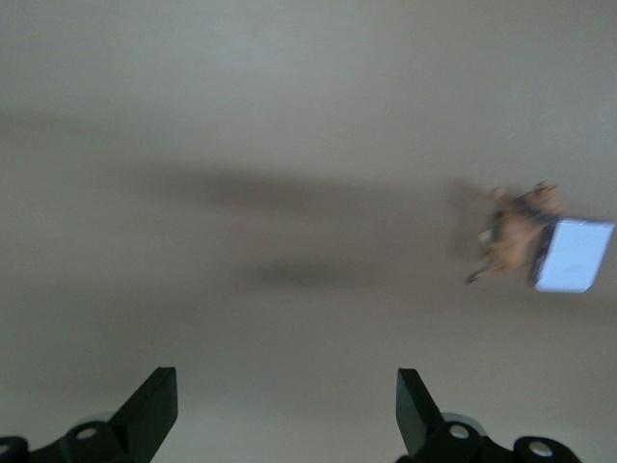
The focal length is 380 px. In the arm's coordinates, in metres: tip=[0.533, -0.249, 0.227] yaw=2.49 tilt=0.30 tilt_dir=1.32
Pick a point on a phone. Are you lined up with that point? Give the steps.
Phone: pixel (573, 256)
Where the gripper would land: (273, 217)
Offset right in the image ≈ 0.344 m
Offset up in the image ≈ -0.063 m
Image right, in the arm's axes = (cos(yaw), sin(yaw)) = (cos(2.49), sin(2.49)) = (-0.795, 0.606)
Image up, in the arm's axes = (-sin(yaw), cos(yaw)) = (-0.606, -0.795)
Move = offset right × image right + offset up × image up = 0.344 × (-0.795, 0.606) + (-0.063) × (-0.606, -0.795) = (-0.235, 0.259) m
New position = tip + move = (0.533, -0.249) + (-0.235, 0.259) = (0.298, 0.010) m
Distance to move = √((-0.235)² + 0.259²) = 0.350 m
Lined up (within 0.02 m)? 0.350 ≥ 0.02, so no
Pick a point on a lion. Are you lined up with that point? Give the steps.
Lion: pixel (517, 232)
Where the gripper would land: (273, 217)
Offset right in the image ≈ 0.241 m
Offset up in the image ≈ -0.016 m
Image right, in the arm's axes = (cos(yaw), sin(yaw)) = (cos(2.49), sin(2.49)) = (-0.795, 0.606)
Image up, in the arm's axes = (-sin(yaw), cos(yaw)) = (-0.606, -0.795)
Move = offset right × image right + offset up × image up = 0.241 × (-0.795, 0.606) + (-0.016) × (-0.606, -0.795) = (-0.182, 0.159) m
New position = tip + move = (0.533, -0.249) + (-0.182, 0.159) = (0.351, -0.090) m
Distance to move = √((-0.182)² + 0.159²) = 0.242 m
Lined up (within 0.02 m)? 0.242 ≥ 0.02, so no
